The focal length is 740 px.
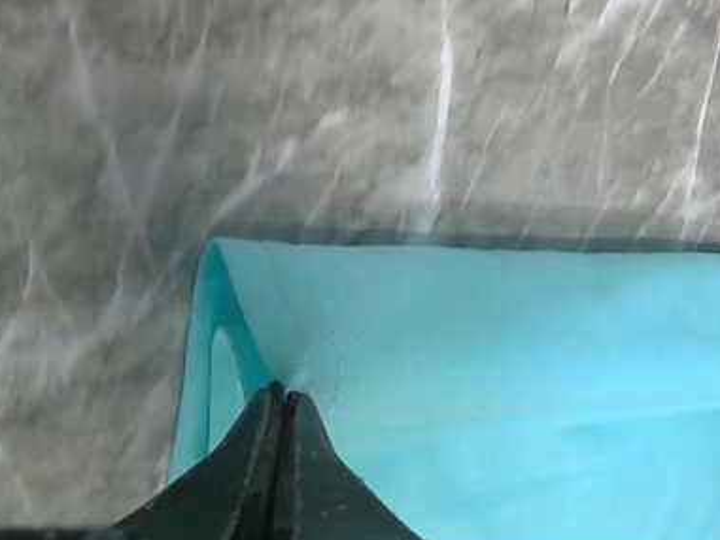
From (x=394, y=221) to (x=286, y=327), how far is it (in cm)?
4.8

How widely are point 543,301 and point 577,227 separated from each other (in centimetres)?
2.9

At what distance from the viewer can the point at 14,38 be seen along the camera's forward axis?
0.140 metres

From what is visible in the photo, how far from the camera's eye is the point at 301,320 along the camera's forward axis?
180 mm

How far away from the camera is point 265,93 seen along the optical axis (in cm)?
17.1

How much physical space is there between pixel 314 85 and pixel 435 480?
0.149 metres

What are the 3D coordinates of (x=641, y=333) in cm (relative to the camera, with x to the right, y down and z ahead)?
(9.5, 2.2, 25.5)

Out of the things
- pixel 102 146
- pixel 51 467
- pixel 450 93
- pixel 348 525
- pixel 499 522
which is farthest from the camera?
pixel 499 522

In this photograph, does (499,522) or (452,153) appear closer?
(452,153)

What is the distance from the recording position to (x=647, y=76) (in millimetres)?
234

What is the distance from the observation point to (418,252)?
0.693 feet

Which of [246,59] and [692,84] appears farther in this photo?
[692,84]

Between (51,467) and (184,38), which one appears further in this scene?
(51,467)

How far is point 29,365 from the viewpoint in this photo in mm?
165

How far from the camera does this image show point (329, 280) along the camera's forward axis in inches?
7.48

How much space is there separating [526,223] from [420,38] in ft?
0.234

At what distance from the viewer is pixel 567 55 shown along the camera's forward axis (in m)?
0.215

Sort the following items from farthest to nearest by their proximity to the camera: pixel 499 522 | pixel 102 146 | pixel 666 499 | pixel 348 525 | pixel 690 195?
pixel 666 499
pixel 499 522
pixel 690 195
pixel 102 146
pixel 348 525

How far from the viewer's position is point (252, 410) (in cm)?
12.8

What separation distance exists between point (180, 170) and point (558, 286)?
12.9 cm

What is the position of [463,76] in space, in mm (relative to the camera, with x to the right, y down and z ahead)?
(27, -50, 199)

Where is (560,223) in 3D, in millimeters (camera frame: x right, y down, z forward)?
(63, -14, 240)

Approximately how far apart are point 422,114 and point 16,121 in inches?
3.91
